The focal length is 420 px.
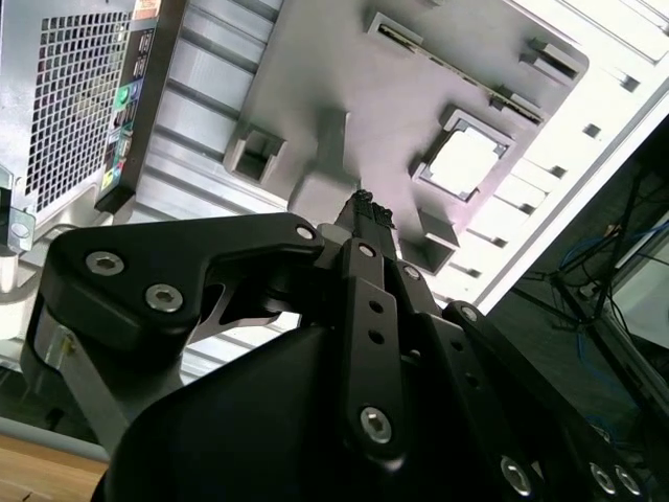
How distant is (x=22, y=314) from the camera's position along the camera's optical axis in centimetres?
24.0

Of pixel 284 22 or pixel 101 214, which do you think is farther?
pixel 101 214

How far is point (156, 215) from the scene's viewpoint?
1.268ft

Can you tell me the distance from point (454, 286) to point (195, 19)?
1.067 ft

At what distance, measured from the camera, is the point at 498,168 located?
0.344 m

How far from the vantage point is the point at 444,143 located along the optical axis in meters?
0.321

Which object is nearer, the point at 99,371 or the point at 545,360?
the point at 99,371

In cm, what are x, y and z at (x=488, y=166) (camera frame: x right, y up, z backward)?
(12.4, 6.5, -32.8)

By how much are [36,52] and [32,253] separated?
125mm

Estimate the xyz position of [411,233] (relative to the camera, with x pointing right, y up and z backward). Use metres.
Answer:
(0.072, 0.014, -0.382)

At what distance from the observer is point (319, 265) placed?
0.113 m

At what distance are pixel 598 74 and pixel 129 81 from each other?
0.342 meters

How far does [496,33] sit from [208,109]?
0.733 feet

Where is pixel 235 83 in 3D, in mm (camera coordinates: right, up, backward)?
(-75, 129, -321)

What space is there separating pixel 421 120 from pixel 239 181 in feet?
0.532

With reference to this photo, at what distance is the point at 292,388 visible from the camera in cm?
7.1

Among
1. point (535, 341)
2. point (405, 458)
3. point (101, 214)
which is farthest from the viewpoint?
point (535, 341)

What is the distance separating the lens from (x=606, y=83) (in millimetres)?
313

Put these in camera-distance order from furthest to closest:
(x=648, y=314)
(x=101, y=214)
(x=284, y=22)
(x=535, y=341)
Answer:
(x=535, y=341) → (x=648, y=314) → (x=101, y=214) → (x=284, y=22)

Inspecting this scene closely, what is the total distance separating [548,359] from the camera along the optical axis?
5.230ft

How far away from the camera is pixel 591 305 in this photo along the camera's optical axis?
1.135 m

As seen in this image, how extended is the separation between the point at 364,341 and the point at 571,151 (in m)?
0.339

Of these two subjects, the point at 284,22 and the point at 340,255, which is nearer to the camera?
the point at 340,255
